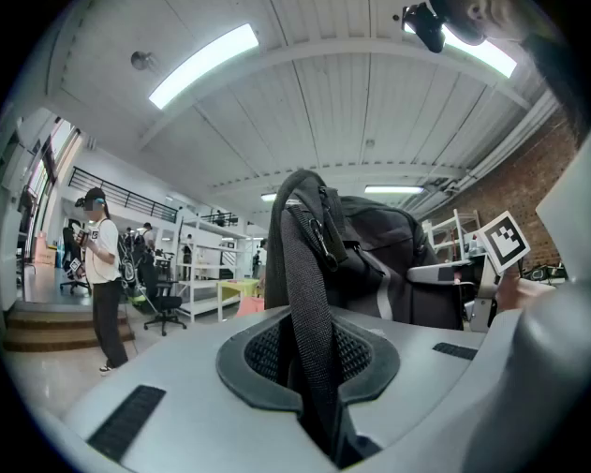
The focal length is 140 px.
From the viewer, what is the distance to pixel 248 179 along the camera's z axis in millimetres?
2931

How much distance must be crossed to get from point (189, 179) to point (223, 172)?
3.074 ft

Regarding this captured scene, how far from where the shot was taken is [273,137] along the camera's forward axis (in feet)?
5.993

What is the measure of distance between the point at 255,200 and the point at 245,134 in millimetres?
2387

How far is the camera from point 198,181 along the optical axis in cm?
287.9

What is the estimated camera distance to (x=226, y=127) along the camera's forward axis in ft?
5.212

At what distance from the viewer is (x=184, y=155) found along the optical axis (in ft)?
6.537

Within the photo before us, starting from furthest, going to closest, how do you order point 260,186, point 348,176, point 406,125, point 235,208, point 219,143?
point 235,208 → point 260,186 → point 348,176 → point 219,143 → point 406,125

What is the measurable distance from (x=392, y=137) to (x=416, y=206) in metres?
2.793

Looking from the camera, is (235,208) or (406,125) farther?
(235,208)

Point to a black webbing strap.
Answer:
[306,306]

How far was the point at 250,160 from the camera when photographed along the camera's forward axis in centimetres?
233.2

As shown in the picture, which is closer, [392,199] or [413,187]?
[413,187]

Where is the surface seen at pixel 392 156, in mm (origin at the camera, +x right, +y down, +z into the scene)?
(1703, -1410, 1997)

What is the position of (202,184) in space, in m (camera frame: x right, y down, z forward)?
(-2.266, -1.277, 3.014)

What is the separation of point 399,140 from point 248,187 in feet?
9.694

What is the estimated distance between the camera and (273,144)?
1.979m

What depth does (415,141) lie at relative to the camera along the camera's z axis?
1.556 metres
